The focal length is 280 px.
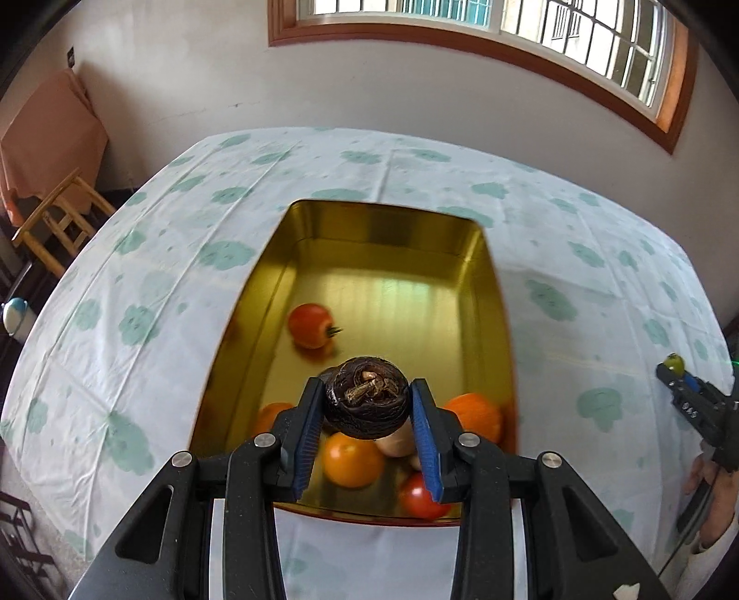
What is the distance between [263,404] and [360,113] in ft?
3.19

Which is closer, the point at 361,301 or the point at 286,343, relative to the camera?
the point at 286,343

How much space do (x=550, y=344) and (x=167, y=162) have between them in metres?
1.77

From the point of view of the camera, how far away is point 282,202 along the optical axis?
0.31 meters

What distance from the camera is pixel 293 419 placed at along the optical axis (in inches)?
3.45

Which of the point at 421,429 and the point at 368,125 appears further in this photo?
the point at 368,125

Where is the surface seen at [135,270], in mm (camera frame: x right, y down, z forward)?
(-268, -50, 246)

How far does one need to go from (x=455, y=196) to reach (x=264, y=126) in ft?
3.19

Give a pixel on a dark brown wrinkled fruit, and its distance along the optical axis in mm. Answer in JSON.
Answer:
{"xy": [367, 406], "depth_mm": 103}

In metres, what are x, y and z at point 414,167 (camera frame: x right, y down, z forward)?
(0.069, -0.218, 0.380)

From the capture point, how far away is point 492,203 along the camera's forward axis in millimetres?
338

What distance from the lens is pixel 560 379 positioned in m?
0.20

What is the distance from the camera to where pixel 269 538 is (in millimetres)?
44

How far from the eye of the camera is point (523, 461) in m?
0.07

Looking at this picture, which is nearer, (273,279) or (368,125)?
(273,279)

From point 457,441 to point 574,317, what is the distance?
0.24m

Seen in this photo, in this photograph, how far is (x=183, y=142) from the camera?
100.1 cm

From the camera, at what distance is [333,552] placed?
12.4cm

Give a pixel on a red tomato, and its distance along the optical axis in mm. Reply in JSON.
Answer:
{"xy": [311, 324], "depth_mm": 189}
